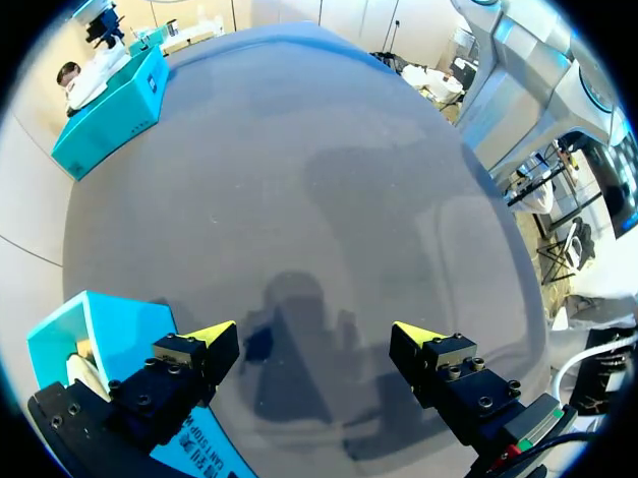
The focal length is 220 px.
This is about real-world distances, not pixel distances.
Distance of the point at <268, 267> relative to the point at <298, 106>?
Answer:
That's roughly 0.312 meters.
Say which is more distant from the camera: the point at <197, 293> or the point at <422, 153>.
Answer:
That's the point at <422, 153>.
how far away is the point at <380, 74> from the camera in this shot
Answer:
0.443 meters, roughly.
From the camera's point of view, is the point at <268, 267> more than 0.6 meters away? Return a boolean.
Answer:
false
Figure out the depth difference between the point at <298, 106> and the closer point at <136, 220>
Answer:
The gap is 0.102 meters.
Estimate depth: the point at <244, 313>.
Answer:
0.233 meters.
